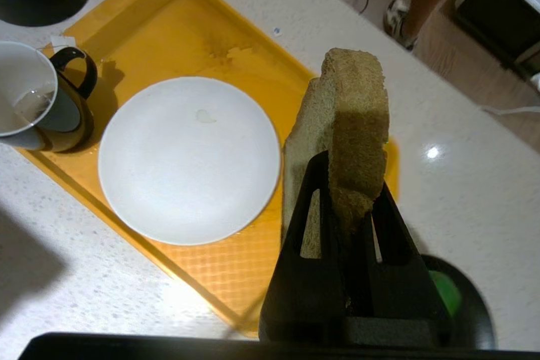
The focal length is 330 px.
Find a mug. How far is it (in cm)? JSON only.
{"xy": [50, 108], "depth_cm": 28.9}
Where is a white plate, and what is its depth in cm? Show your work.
Pixel: (188, 152)
Opposite edges: (189, 77), (189, 244)
Apparent size = 244 - 77 = 167 px
Physical size ≈ 20.1 cm
Depth = focal length × physical size / apparent size = 330 × 20.1 / 167 = 39.7 cm
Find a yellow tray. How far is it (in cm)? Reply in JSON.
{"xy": [153, 40], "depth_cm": 41.7}
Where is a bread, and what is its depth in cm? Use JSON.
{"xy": [340, 127], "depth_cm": 8.6}
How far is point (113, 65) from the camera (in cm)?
40.3
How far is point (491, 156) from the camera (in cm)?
46.8
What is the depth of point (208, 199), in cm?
38.3
